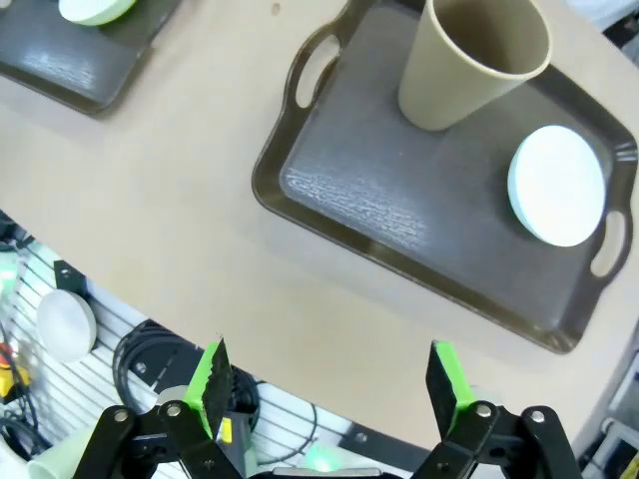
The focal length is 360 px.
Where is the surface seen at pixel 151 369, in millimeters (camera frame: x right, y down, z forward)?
(-255, 185, 483)

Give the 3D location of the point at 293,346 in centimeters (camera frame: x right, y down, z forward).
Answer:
(-2.7, 9.9, 34.9)

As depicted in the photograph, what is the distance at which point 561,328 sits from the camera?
0.34 metres

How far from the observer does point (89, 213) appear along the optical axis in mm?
345

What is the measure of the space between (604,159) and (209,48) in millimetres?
477

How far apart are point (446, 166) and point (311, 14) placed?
217mm

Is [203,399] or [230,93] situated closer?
[203,399]

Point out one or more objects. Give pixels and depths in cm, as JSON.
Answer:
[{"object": "brown cup", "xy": [478, 65], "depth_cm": 17.7}]

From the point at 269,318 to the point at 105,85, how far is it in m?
0.32

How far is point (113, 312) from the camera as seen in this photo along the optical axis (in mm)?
492

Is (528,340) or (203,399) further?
(528,340)

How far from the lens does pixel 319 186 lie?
33.9 cm

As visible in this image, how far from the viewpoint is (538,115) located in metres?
0.33

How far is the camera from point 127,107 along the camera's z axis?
339mm

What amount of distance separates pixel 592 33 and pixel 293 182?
463 mm

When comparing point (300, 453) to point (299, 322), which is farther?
point (300, 453)

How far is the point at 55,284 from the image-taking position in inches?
19.30

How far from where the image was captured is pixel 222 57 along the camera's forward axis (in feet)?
1.11
